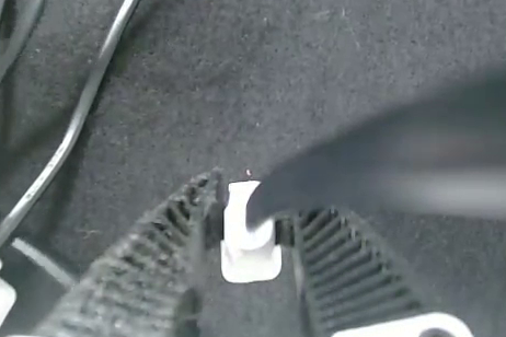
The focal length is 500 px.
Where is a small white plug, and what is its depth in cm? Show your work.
Location: (245, 248)
Endpoints: (224, 233), (274, 230)
Span in pixels = √((274 - 224)² + (233 - 230)²) = 50 px
Real span ≈ 1.2 cm
Depth = focal length · real span / span in pixels = 500 · 1.2 / 50 = 12.0 cm
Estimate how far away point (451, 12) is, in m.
0.17
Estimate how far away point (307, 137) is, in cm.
16.5
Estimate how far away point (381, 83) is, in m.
0.17
